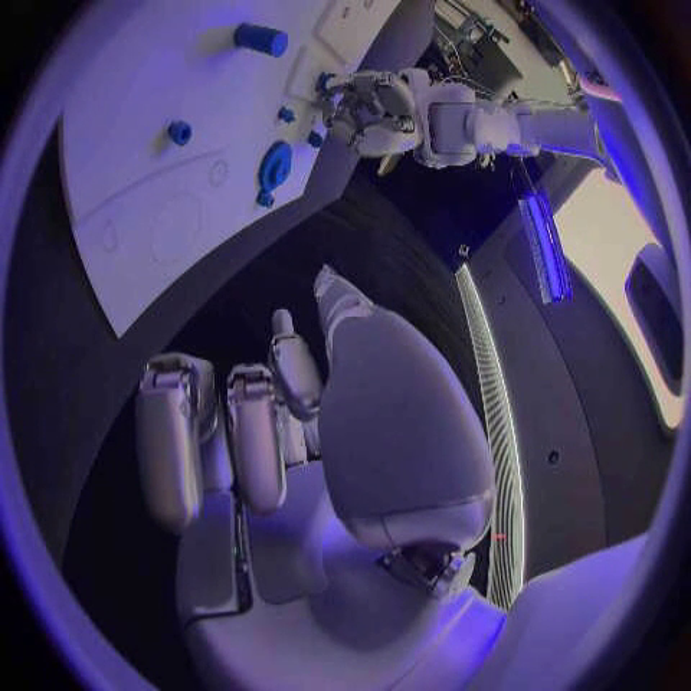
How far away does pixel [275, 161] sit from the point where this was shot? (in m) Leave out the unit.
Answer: 0.20
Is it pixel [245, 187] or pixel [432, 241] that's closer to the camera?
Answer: pixel [245, 187]
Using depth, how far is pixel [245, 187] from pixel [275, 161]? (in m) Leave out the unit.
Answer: 0.05
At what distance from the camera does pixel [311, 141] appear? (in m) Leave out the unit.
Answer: 0.25
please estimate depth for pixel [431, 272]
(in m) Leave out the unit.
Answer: 1.93
